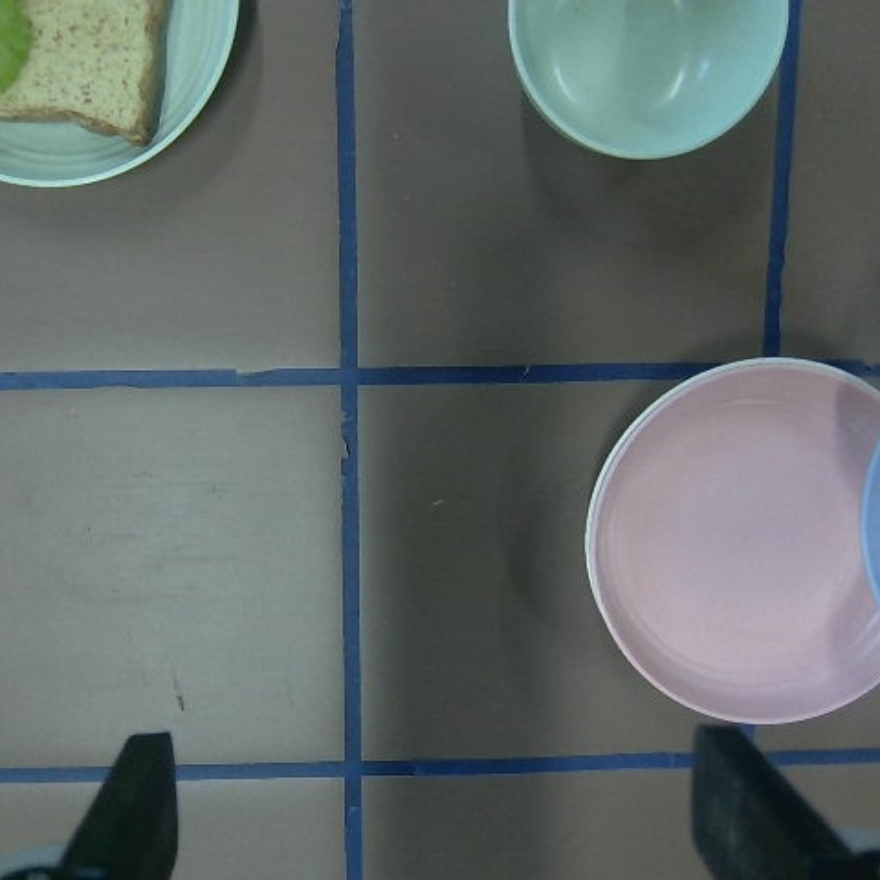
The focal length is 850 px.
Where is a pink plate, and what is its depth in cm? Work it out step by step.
Position in the image: (730, 582)
Endpoints: (735, 363), (751, 720)
Apparent size = sqrt((751 - 735)^2 + (720 - 363)^2) = 357 px
Real size ≈ 20.3 cm
Depth = focal length * real size / apparent size = 850 * 20.3 / 357 = 48.3 cm
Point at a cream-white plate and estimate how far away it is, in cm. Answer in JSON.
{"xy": [30, 154], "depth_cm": 45.4}
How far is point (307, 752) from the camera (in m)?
0.517
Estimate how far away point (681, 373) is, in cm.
48.8
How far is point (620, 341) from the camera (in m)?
0.485
